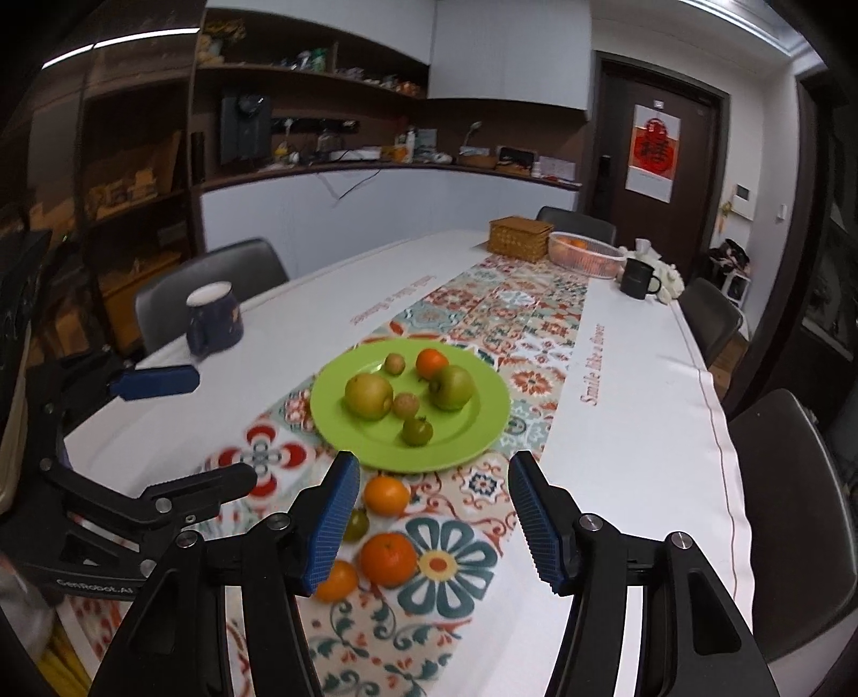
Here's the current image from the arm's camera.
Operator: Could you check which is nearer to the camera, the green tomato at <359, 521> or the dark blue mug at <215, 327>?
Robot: the green tomato
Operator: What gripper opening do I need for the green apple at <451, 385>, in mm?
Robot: 49 mm
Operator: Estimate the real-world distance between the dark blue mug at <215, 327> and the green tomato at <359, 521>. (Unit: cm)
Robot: 36.9 cm
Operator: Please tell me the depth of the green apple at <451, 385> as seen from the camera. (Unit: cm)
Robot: 34.1 cm
